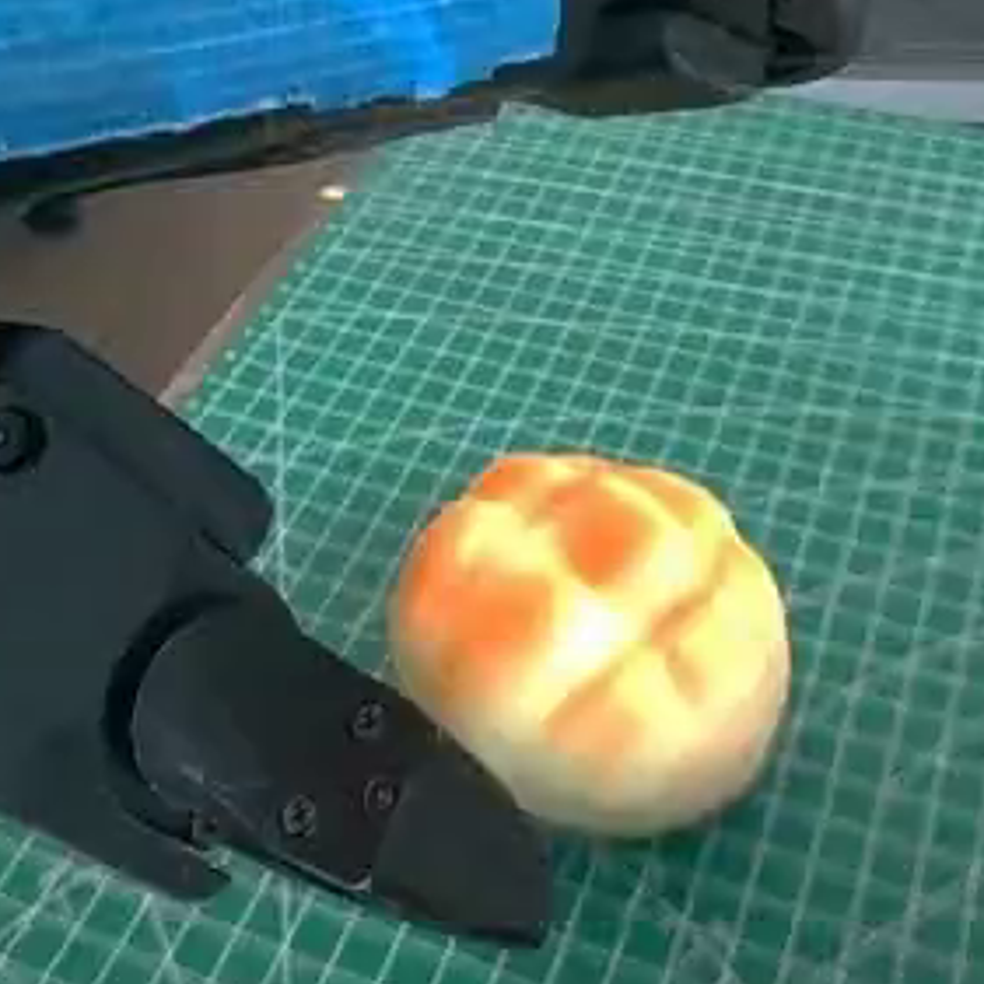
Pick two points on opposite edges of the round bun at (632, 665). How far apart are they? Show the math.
Physical size: about 7.7 cm
Edges: (454, 497), (755, 780)
Size in pixels = sqrt((755 - 454)^2 + (780 - 497)^2) = 413 px
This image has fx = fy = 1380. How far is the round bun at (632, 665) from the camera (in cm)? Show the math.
Depth = focal length * physical size / size in pixels = 1380 * 7.7 / 413 = 25.7 cm
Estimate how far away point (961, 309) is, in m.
0.368
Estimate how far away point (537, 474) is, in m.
0.274
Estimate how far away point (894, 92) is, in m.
1.610
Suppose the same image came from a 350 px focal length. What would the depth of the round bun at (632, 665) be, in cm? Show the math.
Depth = focal length * physical size / size in pixels = 350 * 7.7 / 413 = 6.5 cm
